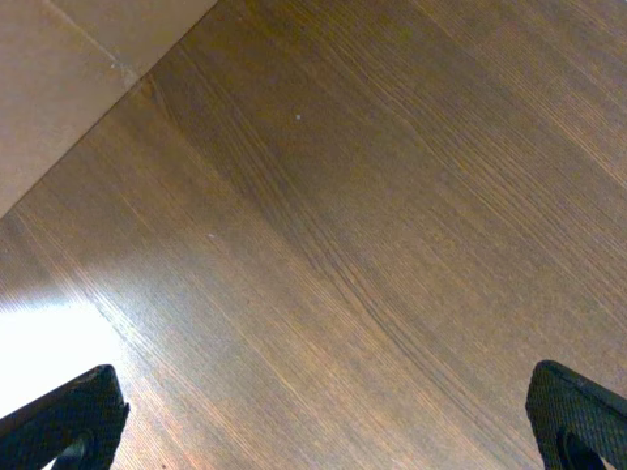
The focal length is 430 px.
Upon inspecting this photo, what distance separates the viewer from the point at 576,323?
39.7cm

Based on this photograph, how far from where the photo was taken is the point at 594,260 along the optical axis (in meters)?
0.401

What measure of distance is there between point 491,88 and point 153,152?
1.220 ft

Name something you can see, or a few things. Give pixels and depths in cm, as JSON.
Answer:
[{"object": "bright glare", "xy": [3, 345], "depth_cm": 48.2}]

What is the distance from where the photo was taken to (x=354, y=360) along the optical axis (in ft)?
1.389

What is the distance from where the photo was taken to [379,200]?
1.435 feet

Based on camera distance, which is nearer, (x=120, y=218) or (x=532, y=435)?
(x=532, y=435)

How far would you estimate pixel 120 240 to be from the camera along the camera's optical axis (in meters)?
0.473

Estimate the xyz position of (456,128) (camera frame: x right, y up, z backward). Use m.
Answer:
(0.149, 0.110, -0.434)

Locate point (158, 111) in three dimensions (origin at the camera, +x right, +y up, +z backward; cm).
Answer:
(-17.3, 13.9, -48.3)

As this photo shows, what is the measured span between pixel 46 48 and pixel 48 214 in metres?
0.186

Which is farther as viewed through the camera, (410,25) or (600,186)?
(410,25)

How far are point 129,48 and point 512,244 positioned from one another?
1.456ft

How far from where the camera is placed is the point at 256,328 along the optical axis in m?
0.441

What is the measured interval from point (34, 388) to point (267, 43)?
45.8 centimetres

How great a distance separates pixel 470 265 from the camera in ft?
1.369

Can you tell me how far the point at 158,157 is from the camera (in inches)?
18.79
